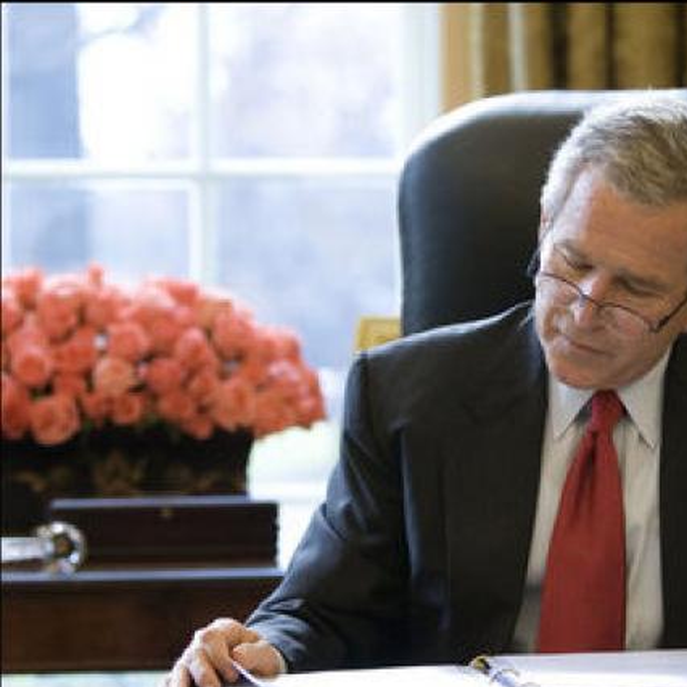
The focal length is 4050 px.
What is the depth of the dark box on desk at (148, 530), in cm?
608.2
